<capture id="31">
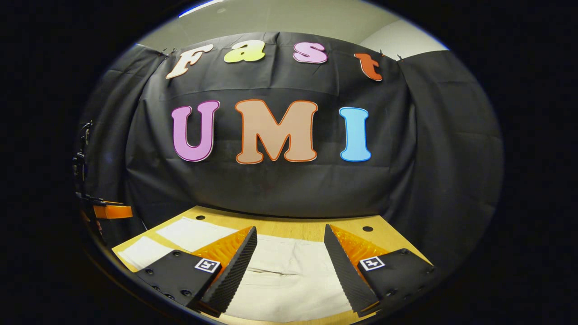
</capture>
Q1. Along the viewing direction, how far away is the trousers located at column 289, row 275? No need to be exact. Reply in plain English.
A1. It's roughly 13 inches from the lens.

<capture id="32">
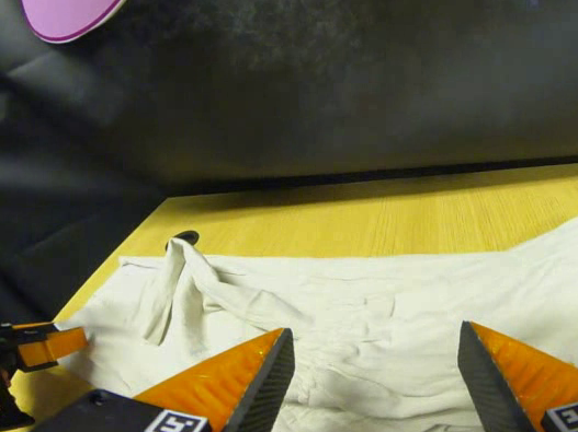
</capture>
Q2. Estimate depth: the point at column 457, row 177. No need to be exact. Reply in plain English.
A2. Roughly 18 inches from the viewpoint.

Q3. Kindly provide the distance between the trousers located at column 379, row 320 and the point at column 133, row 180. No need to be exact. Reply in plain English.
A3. roughly 18 inches

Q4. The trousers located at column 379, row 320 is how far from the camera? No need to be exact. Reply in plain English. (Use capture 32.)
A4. Its depth is about 11 inches.

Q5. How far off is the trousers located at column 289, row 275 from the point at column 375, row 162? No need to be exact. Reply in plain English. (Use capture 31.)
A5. Close to 27 inches.

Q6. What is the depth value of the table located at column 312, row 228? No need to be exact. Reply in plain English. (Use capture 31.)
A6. Around 24 inches.

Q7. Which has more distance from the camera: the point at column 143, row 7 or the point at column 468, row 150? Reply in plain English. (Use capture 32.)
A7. Looks like the point at column 468, row 150.

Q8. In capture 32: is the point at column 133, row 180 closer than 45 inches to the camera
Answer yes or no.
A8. yes

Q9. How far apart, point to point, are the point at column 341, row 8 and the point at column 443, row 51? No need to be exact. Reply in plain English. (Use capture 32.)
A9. I get 5 inches.

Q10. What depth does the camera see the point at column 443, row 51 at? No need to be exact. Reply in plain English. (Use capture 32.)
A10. 12 inches, roughly.

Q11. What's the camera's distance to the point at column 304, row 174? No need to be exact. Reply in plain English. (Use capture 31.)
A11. 25 inches or so.

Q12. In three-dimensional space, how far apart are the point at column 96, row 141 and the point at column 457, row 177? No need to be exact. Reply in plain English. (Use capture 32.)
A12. roughly 21 inches

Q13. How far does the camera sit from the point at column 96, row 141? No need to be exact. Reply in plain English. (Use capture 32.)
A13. I'd estimate 19 inches.

